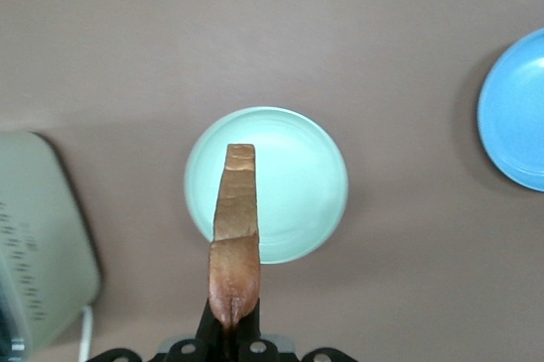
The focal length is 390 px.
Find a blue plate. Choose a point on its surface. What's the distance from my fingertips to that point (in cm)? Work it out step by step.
Where the fingertips would meet: at (232, 318), depth ≈ 16.4 cm
Blue plate: at (525, 94), depth ≈ 46.7 cm
Forward = object depth − fingertip depth = 46.7 − 16.4 = 30.3 cm
Right of the fingertips ≈ 34.0 cm
Down from the fingertips ≈ -15.8 cm
Distance = √(forward² + right² + down²) = √(30.3² + 34.0² + (-15.8)²) = 48.2 cm
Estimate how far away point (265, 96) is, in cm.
48.9
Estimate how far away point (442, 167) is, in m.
0.489
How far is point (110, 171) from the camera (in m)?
0.513
